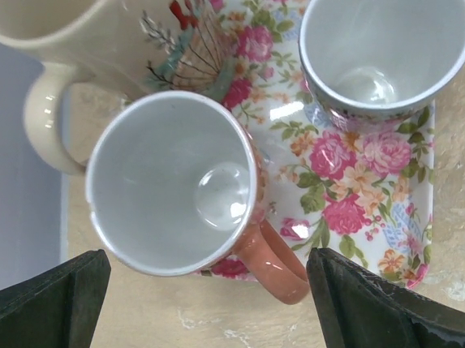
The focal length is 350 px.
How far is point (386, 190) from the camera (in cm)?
22.1
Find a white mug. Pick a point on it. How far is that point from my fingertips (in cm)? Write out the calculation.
Where the fingertips would meet: at (209, 257), depth ~ 14.8 cm
White mug: at (385, 48), depth ~ 20.0 cm
Forward = object depth - fingertip depth = 20.0 - 14.8 = 5.2 cm
Right of the fingertips ~ 9.9 cm
Down from the fingertips ~ -11.1 cm
Distance = sqrt(forward**2 + right**2 + down**2) = sqrt(5.2**2 + 9.9**2 + (-11.1)**2) = 15.8 cm
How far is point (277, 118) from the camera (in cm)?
24.4
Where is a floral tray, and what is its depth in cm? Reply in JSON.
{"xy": [350, 174], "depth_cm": 22.8}
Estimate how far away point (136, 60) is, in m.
0.161
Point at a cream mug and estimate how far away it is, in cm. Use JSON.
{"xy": [139, 48], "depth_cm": 15.5}
